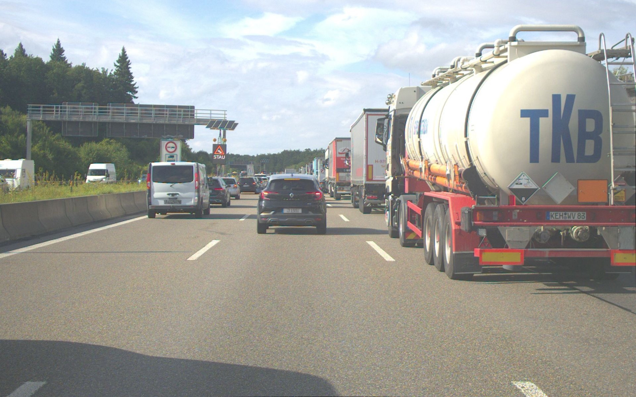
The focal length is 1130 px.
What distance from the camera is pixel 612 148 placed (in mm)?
14538

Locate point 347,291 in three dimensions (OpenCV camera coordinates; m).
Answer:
(0.41, 1.27, 14.91)

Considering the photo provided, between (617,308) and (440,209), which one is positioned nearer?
(617,308)

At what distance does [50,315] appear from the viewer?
12193mm

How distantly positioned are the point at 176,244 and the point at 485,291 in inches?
424

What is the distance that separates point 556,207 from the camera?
48.3 ft

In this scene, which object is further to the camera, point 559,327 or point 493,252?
point 493,252

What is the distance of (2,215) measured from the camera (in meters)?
25.3

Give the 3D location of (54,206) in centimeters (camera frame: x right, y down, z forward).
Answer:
(-698, 31, 3025)

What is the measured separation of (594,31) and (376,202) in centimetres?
2963

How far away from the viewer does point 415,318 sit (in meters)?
12.2

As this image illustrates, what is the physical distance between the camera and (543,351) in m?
9.92

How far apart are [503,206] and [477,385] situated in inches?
302

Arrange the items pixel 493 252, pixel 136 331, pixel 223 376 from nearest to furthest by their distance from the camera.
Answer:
1. pixel 223 376
2. pixel 136 331
3. pixel 493 252

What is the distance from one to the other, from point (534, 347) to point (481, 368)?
1.22 meters

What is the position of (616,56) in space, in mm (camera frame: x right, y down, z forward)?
(3910, -1781, 14760)

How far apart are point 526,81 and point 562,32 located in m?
1.26

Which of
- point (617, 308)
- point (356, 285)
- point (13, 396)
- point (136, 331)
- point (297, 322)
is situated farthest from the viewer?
point (356, 285)

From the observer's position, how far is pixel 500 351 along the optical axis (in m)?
9.82

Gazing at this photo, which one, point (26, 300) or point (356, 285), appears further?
point (356, 285)

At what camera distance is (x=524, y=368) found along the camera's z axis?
9.05 metres

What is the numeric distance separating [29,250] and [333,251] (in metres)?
6.00

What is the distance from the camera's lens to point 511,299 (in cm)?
1407
